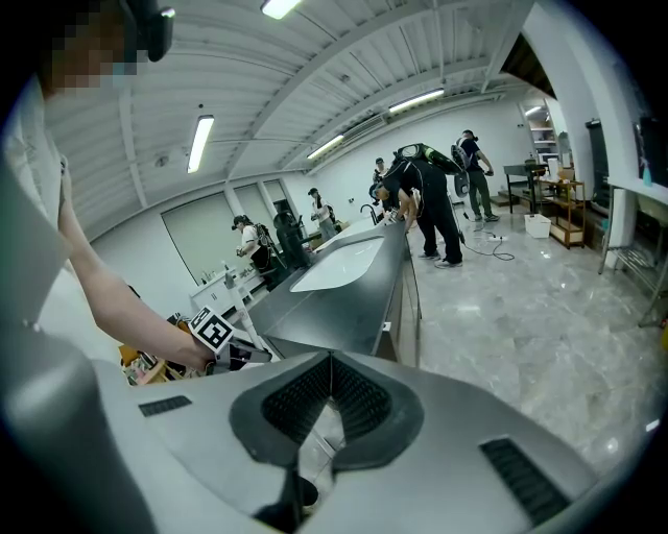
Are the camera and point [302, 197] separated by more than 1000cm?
no
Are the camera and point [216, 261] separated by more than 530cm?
no
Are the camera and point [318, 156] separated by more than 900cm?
no
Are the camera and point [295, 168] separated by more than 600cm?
no
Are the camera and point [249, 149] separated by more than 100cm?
yes
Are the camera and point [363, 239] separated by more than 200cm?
no
